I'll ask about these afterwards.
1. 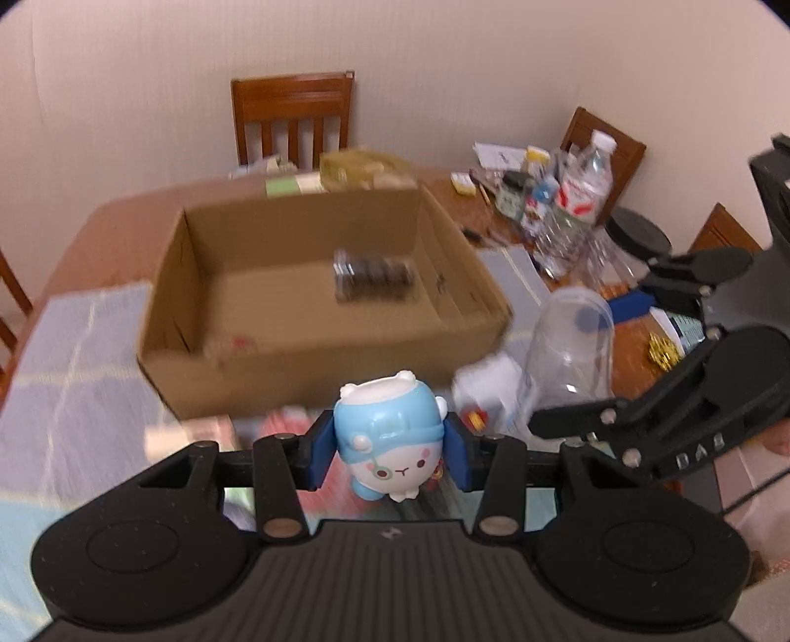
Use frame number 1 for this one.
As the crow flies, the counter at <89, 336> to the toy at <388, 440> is 44 centimeters.
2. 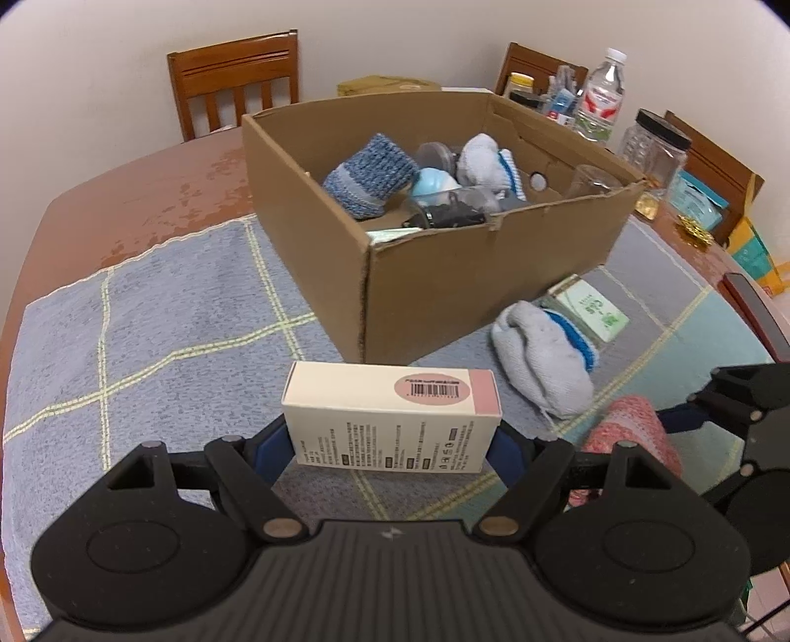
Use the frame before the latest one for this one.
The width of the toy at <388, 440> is 4 centimeters.
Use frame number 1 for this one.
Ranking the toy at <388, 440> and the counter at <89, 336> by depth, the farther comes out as the counter.
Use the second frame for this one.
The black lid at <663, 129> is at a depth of 33 centimeters.
